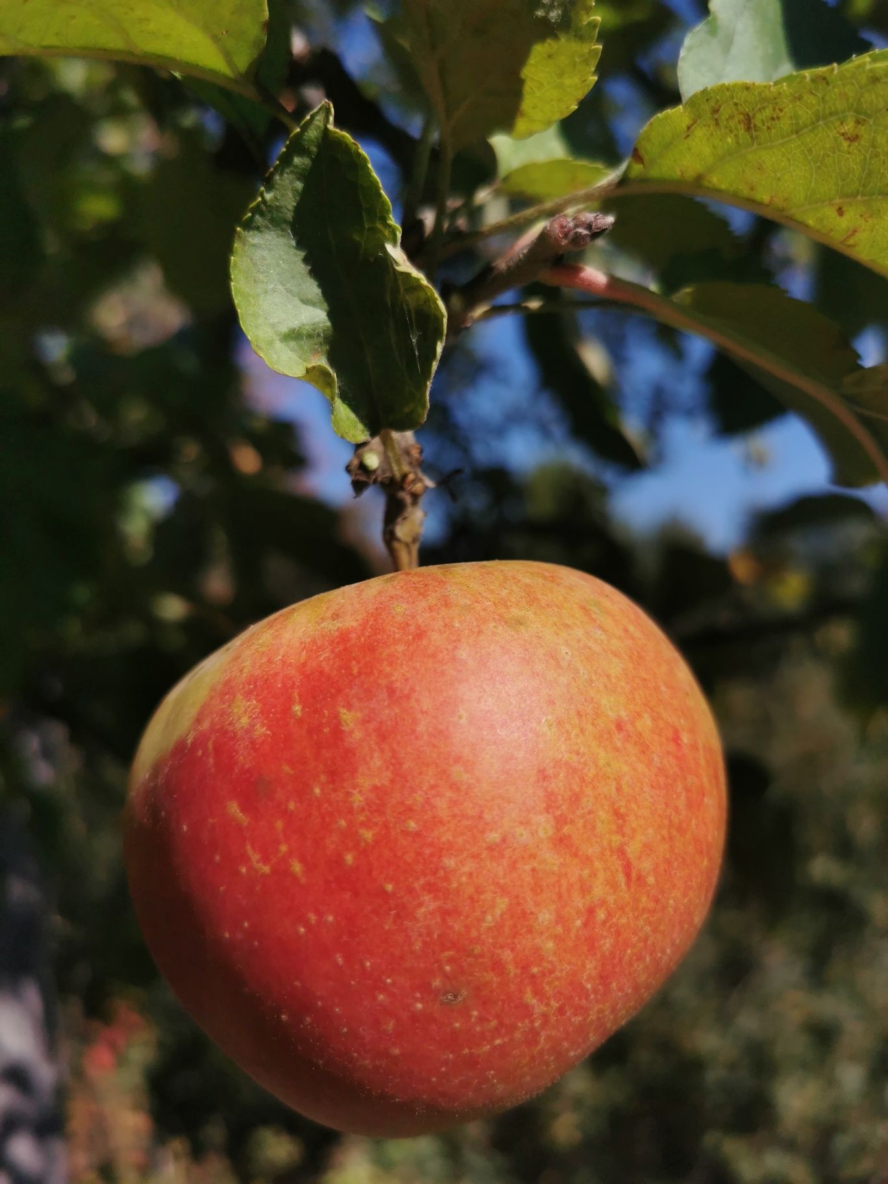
Tell me the distance from the viewpoint to the red apple at <429, 837>. (Unit: millimetres) Number only.

170

The green leaf at <337, 285> — depth? (Unit: millimetres) Number only.

180

Give an estimate of the distance between the green leaf at <337, 285> and the red apple at <429, 837>. (Unit: millimetres) Number only.

73

Checking: how far is the apple stem at <398, 491> from point <745, 339>? (Unit: millimetres) Number only.

56

Not the pixel distance, the real one: how far is point <446, 824> from point <696, 832>? (Unit: millimetres) Number only.

40

What's the distance to the apple stem from the camera position? (Unit: millimetres) Number only.

200

point <745, 339> or point <446, 824> nearer to camera

point <446, 824>

